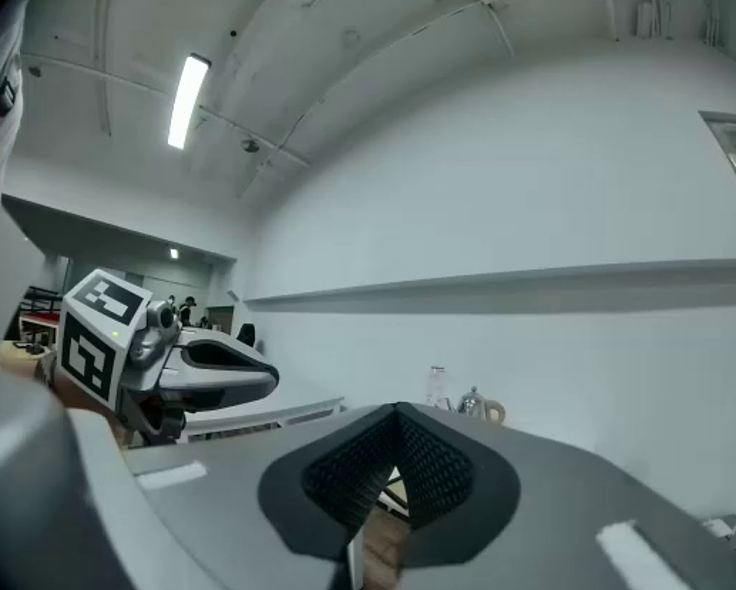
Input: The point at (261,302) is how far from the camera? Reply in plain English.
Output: The camera is separated from the point at (261,302) by 280 cm.
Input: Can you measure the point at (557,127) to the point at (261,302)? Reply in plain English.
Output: As the crow flies, the point at (557,127) to the point at (261,302) is 323 cm.
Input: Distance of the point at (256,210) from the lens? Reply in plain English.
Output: Relative to the camera, the point at (256,210) sits at a depth of 354 cm.
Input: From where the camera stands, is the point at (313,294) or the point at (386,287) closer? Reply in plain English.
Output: Of the point at (313,294) and the point at (386,287), nearest the camera position is the point at (386,287).
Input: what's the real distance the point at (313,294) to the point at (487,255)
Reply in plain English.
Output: As the crow flies, the point at (313,294) to the point at (487,255) is 131 cm.
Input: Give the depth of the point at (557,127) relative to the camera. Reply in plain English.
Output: The point at (557,127) has a depth from the camera of 57 cm.
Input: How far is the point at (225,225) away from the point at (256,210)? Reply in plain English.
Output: The point at (225,225) and the point at (256,210) are 60 cm apart.
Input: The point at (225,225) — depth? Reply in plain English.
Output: The point at (225,225) sits 323 cm from the camera.
